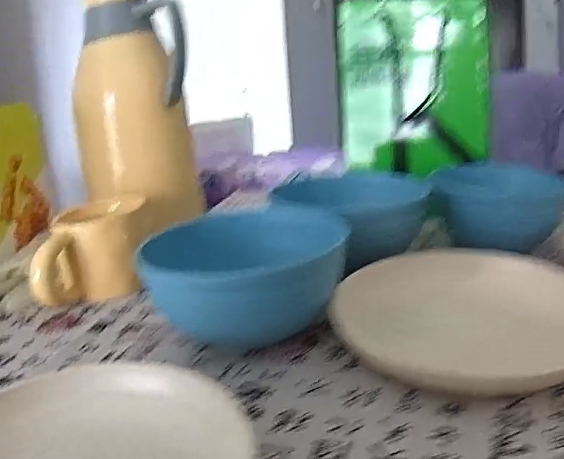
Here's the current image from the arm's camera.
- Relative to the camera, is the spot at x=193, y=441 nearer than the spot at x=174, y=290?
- yes
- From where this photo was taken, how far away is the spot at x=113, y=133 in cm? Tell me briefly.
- Depth: 59.7cm.
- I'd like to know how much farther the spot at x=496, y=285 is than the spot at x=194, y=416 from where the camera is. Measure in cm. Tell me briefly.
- My estimate is 15.2cm.
